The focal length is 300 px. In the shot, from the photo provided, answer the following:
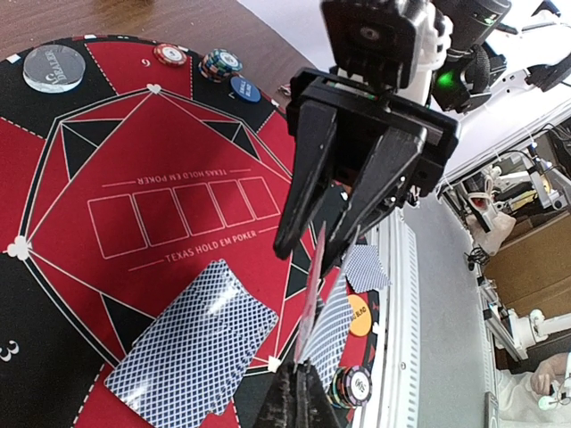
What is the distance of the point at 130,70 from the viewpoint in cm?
25.5

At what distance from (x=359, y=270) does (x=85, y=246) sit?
294 millimetres

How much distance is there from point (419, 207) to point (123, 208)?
0.596 metres

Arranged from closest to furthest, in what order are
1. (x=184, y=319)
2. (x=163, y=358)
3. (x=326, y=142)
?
(x=326, y=142) < (x=163, y=358) < (x=184, y=319)

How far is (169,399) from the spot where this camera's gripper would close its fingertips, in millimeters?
111

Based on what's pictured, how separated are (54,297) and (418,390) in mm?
410

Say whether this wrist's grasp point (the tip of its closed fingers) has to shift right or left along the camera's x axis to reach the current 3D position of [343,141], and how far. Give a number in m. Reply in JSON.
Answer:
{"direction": "right", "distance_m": 0.027}

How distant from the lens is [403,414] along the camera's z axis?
0.295 metres

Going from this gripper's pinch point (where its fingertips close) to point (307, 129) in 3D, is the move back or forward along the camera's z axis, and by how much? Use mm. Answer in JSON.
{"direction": "forward", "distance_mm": 51}

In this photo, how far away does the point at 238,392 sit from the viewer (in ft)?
0.636

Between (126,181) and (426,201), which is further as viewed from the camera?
(426,201)

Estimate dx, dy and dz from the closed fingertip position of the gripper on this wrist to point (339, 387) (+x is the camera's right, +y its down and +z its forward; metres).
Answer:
(0.039, 0.093, 0.143)

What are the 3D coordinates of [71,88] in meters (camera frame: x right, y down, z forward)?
(-0.198, -0.119, 0.199)

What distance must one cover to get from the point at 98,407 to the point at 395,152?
0.216m

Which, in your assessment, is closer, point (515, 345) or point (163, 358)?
point (163, 358)

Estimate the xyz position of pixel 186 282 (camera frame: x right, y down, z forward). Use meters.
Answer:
(-0.080, 0.044, 0.209)

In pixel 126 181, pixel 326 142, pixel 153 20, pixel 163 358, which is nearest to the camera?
pixel 326 142

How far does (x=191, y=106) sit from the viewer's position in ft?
0.964

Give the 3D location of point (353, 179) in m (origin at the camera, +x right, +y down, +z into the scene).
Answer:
(0.038, -0.028, 0.190)

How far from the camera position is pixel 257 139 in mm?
346

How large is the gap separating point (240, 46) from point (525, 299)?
275.1 cm

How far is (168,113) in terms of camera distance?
0.268m

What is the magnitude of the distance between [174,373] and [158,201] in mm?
131

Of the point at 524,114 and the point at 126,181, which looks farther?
the point at 524,114

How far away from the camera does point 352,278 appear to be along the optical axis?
1.125 feet

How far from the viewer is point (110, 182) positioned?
0.199 metres

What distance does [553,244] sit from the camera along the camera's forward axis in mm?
2009
